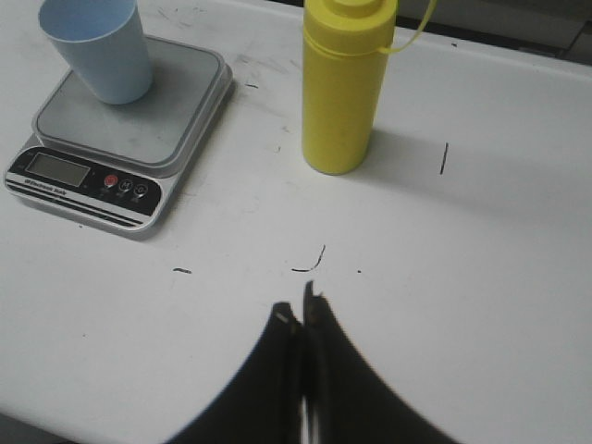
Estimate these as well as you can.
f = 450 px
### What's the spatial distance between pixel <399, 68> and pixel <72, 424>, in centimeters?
It comes to 44.1 centimeters.

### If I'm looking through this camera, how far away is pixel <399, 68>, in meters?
0.495 meters from the camera.

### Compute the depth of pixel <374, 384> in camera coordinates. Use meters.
Roughly 0.076 meters.

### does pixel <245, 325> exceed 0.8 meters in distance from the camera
nope

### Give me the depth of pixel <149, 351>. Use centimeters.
35.0 centimeters, roughly.

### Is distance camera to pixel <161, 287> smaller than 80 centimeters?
yep

